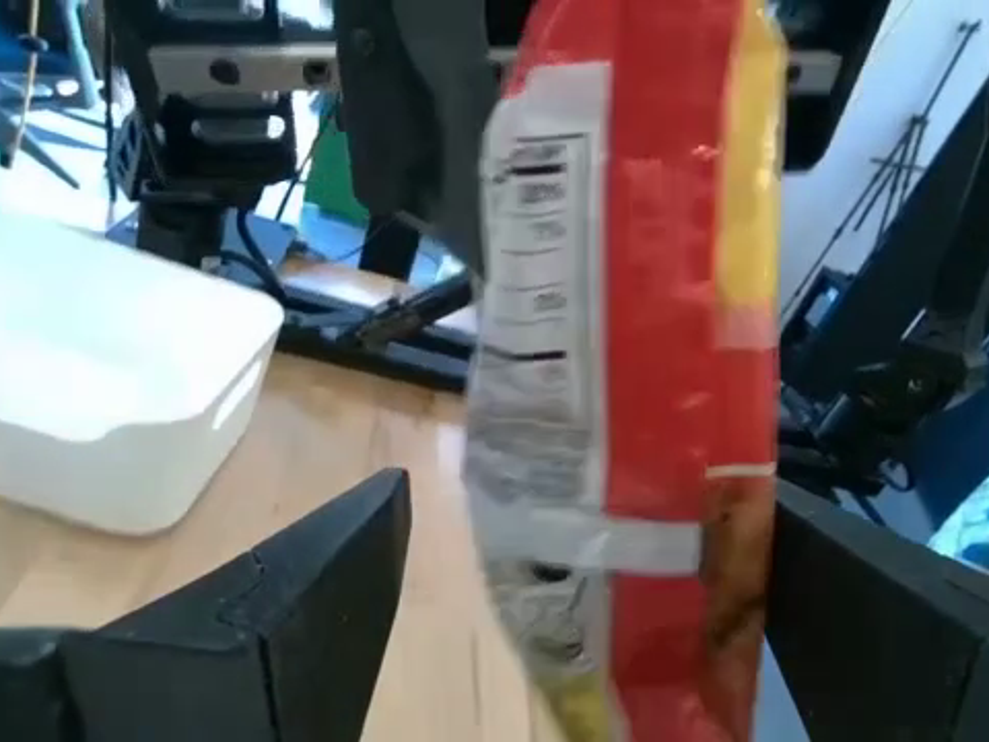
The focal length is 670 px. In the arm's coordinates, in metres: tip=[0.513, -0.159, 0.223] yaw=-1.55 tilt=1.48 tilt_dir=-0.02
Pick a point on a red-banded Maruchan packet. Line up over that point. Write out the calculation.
Red-banded Maruchan packet: pixel (621, 388)
Spot straight below the gripper: (568, 494)
Error right in the image ≈ -0.005 m, ignoring height (the point only appears right of the landing spot because of the viewpoint)
Error up in the image ≈ -0.017 m, ignoring height (the point only appears above the landing spot because of the viewpoint)
Image right, in the arm's axes = (cos(yaw), sin(yaw)) = (cos(-1.55), sin(-1.55)) = (0.021, -1.000)
Image up, in the arm's axes = (-sin(yaw), cos(yaw)) = (1.000, 0.021)
Move = error right × image right + error up × image up = -0.005 × (0.021, -1.000) + (-0.017) × (1.000, 0.021) = (-0.017, 0.005) m
Target = tip + move = (0.513, -0.159) + (-0.017, 0.005) = (0.496, -0.154) m
Distance to move = √((-0.017)² + 0.005²) = 0.018 m
Lined up to begin with (within 0.02 m)? 0.018 < 0.02, so yes
